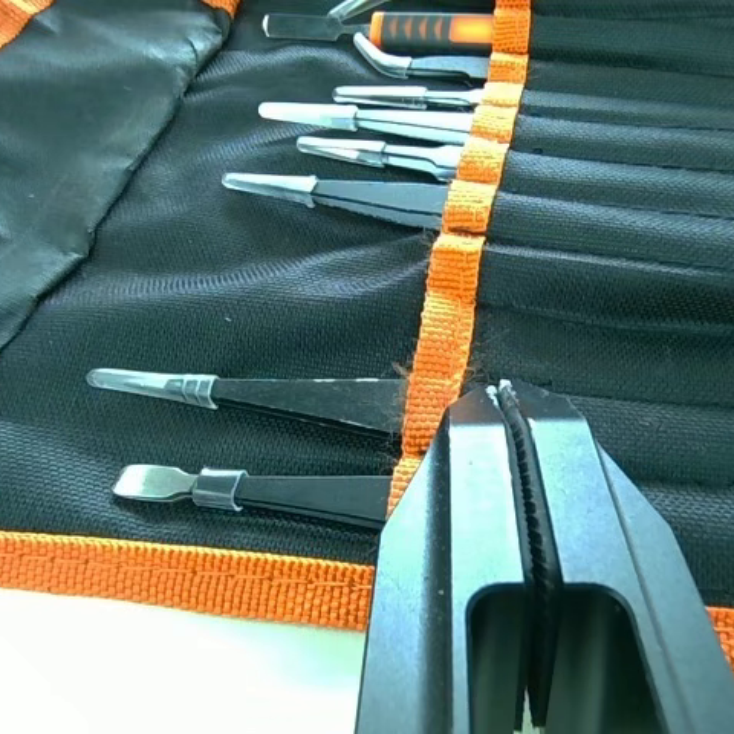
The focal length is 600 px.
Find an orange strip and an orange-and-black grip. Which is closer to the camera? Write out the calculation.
Orange strip: at (439, 363), depth ≈ 11.1 cm
Orange-and-black grip: at (413, 34), depth ≈ 15.8 cm
Comparison: 11.1 < 15.8
Answer: orange strip
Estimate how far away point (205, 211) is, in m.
0.132
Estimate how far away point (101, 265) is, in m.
0.128
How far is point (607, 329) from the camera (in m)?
0.114
